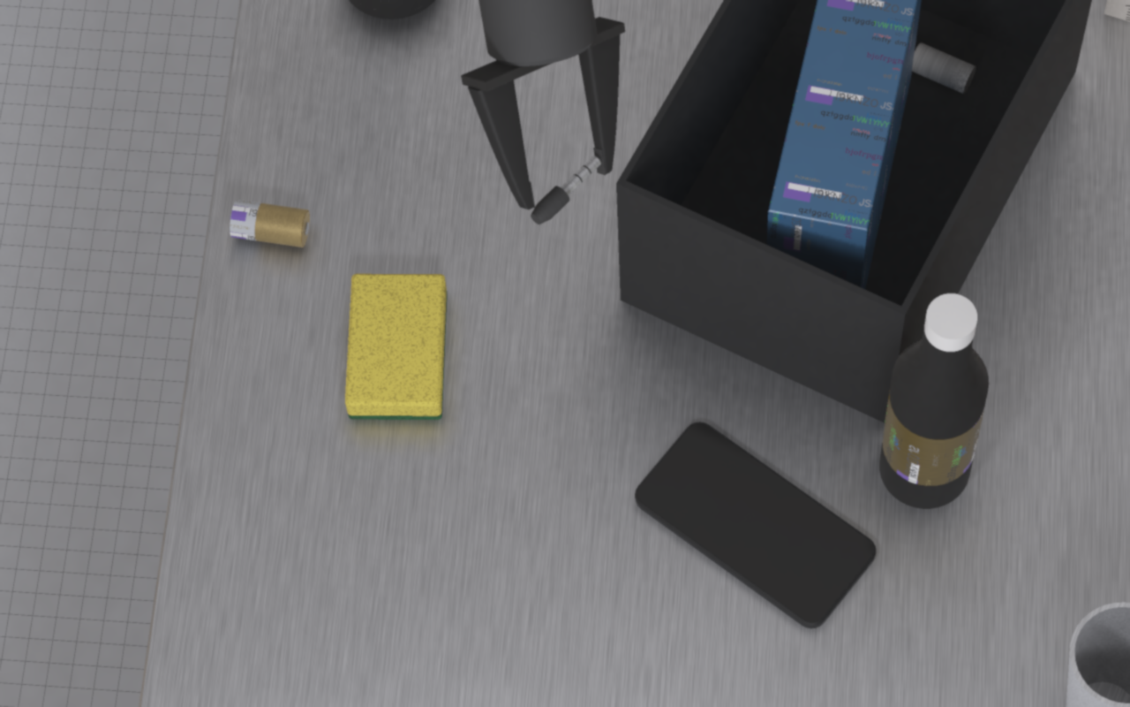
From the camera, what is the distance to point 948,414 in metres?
1.98

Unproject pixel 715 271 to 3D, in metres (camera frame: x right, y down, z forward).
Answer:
(0.096, -0.052, 2.067)

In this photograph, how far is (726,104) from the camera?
2.20 metres

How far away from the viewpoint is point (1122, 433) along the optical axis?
2.13 metres

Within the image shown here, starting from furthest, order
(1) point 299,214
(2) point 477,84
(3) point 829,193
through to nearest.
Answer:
(1) point 299,214 → (3) point 829,193 → (2) point 477,84

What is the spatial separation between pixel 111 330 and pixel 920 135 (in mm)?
1077

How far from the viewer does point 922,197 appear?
86.79 inches

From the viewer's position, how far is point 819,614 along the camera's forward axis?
2076mm

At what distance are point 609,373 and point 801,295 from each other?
180mm

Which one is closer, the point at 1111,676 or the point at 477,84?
the point at 477,84

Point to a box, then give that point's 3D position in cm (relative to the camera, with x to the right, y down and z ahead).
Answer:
(843, 134), at (17.6, -13.8, 204.0)

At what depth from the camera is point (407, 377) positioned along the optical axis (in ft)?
7.01

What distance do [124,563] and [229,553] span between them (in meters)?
0.86

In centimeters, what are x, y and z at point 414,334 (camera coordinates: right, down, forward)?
(-10.0, -1.3, 214.9)

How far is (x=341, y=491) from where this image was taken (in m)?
2.13

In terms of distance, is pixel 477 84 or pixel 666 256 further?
pixel 666 256

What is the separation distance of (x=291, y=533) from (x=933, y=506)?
42.0 cm

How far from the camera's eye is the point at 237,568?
211.1 cm

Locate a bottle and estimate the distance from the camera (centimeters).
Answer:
(935, 408), 197.8 centimeters
